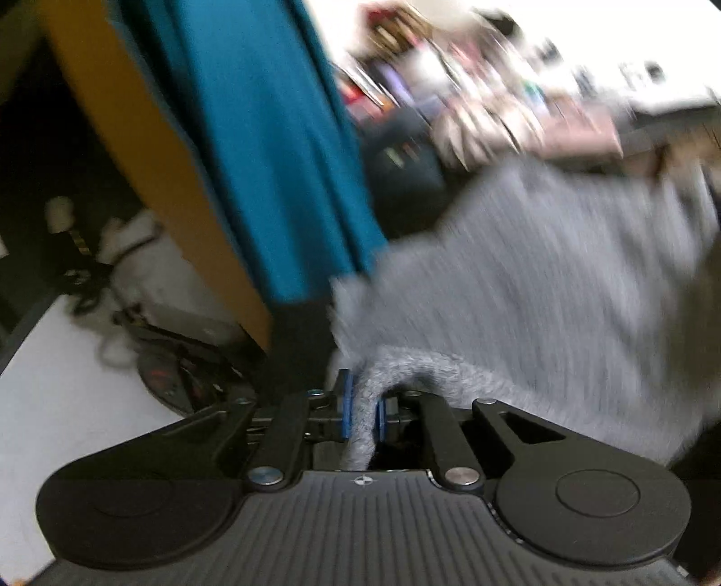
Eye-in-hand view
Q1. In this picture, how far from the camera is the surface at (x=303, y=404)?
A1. About 9 cm.

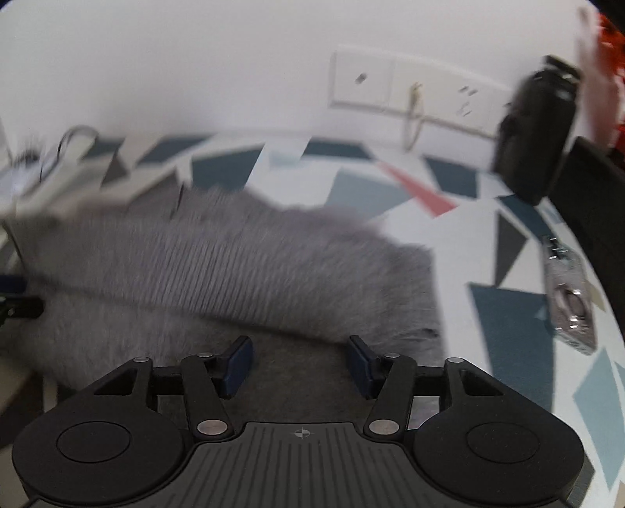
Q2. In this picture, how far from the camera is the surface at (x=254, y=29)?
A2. About 32 cm.

